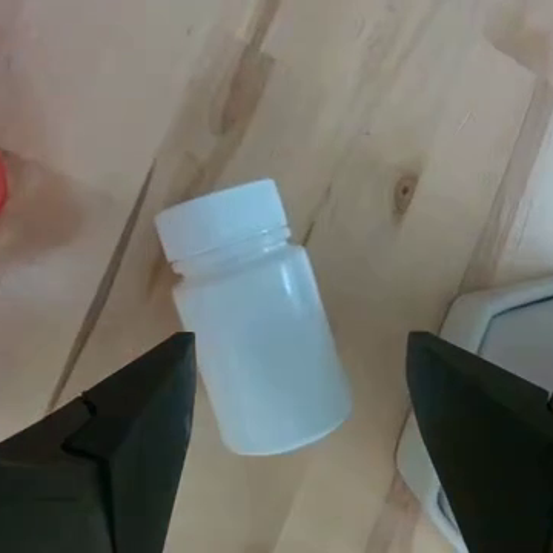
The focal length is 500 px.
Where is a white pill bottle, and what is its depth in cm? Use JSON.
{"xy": [255, 361], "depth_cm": 12.9}
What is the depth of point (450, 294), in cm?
18.6
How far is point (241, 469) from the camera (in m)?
0.167
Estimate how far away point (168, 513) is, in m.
0.086
